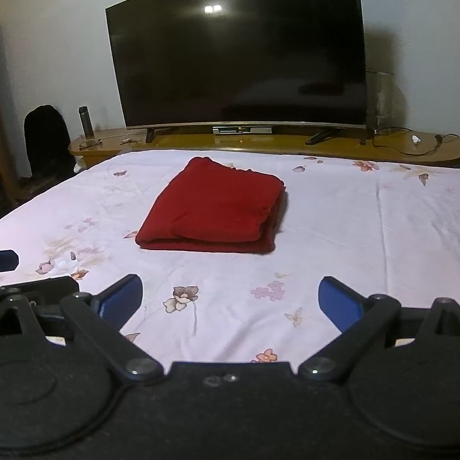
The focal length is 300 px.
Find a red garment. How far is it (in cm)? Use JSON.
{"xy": [215, 212], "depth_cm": 48.7}
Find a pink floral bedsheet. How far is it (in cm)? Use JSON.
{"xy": [422, 216], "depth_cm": 46.1}
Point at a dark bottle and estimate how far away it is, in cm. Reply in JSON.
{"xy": [86, 121], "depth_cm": 171.8}
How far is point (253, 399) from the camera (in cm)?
4.8
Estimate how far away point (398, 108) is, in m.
1.176
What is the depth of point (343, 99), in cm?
104.1
